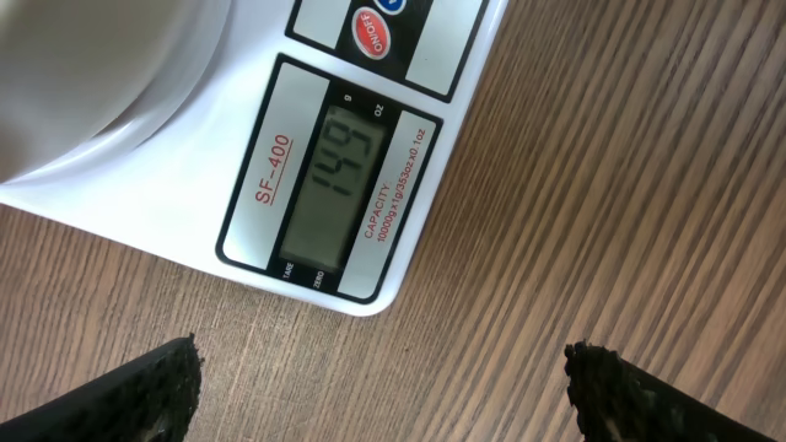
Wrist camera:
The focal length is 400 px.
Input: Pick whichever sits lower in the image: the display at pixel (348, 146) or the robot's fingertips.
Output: In the image, the robot's fingertips appear lower than the display at pixel (348, 146).
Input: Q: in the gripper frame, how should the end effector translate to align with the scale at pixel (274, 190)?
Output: I'd say 3.7 centimetres left and 2.5 centimetres up.
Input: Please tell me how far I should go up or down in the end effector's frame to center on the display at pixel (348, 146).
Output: Move the gripper 3.8 centimetres up.
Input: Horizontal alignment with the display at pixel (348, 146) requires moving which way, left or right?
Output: For the display, it's left.
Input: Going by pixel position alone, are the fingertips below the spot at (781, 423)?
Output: No.
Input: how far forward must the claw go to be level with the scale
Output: Approximately 4.8 centimetres.
